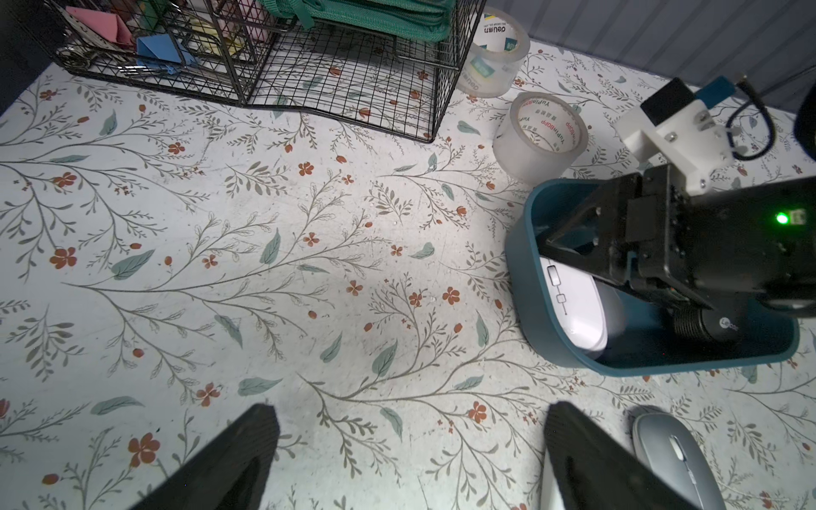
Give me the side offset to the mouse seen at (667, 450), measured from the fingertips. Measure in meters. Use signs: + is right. 0.213
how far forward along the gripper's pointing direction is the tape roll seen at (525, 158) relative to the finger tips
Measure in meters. 0.268
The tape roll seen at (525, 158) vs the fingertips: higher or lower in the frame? higher
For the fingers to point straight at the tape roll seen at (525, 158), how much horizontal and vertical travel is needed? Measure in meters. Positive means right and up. (0.132, 0.033)
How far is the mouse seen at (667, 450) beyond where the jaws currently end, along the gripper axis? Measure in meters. 0.078
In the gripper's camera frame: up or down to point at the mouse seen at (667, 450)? down
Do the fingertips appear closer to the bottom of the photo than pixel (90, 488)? no
